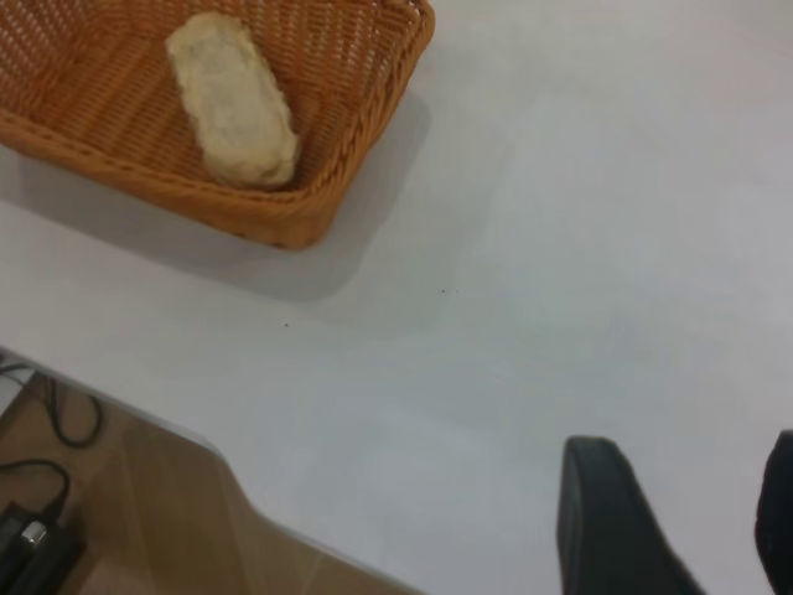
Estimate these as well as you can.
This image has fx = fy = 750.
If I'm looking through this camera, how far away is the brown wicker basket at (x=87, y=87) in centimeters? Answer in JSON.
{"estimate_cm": 54}

